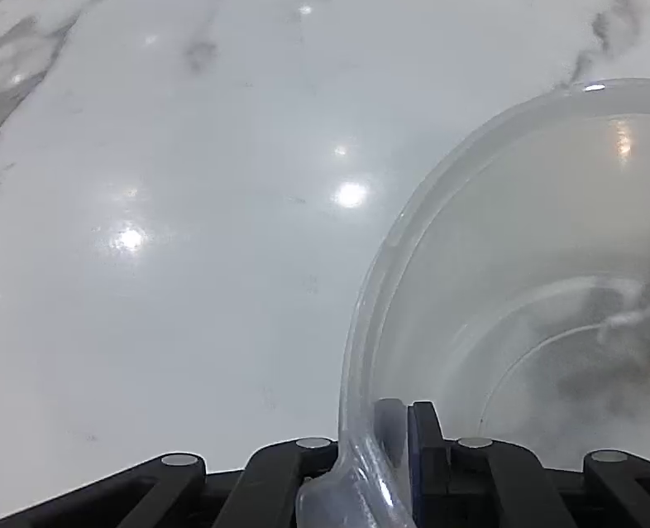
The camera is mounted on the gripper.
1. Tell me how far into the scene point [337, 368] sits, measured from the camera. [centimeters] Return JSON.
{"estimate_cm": 21.6}
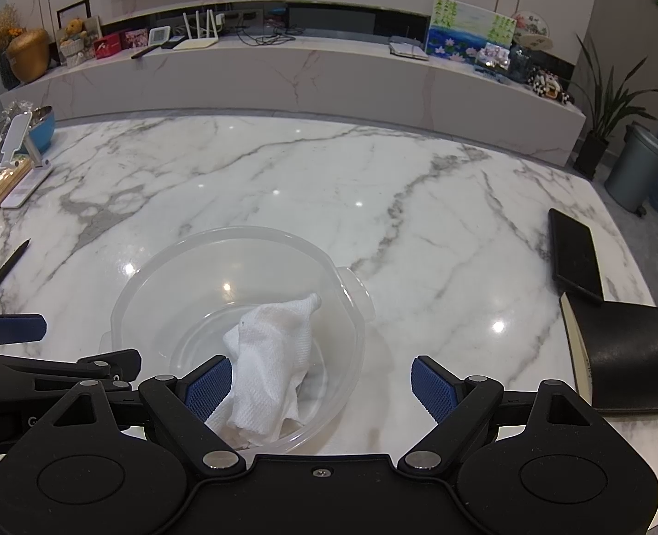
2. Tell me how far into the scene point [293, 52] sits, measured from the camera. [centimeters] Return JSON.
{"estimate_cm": 118.8}
